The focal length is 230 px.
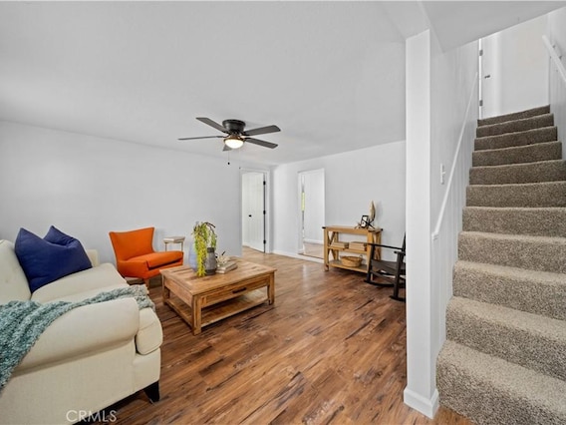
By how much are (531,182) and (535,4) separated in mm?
1461

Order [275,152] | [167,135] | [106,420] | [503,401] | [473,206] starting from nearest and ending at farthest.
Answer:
[503,401], [106,420], [473,206], [167,135], [275,152]

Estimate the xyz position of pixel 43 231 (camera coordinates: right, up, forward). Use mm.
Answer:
(-3193, -261, 3262)

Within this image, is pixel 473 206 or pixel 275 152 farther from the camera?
pixel 275 152

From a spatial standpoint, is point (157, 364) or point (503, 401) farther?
point (157, 364)

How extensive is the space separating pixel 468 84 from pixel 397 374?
2.88 metres

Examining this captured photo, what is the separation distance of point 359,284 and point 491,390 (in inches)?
87.2

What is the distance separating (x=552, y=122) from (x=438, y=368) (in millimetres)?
2783

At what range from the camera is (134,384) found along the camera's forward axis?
1335 mm

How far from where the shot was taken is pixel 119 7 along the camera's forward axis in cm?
128

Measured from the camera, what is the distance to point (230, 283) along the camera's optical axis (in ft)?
7.51

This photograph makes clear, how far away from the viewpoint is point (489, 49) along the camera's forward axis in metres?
3.38

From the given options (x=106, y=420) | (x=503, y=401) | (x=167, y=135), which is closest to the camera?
(x=503, y=401)

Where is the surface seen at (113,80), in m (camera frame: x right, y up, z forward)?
(-1.42, 1.11, 2.02)

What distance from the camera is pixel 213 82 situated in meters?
2.01

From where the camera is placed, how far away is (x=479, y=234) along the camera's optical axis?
174cm

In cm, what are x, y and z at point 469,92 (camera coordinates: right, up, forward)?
(204, 130, 238)

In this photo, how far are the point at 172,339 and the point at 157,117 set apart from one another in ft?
7.93

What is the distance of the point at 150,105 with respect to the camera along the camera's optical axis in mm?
2495

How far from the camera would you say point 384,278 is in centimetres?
335

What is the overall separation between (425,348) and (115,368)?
5.61ft

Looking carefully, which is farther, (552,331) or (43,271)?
(43,271)

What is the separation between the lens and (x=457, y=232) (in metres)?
1.80
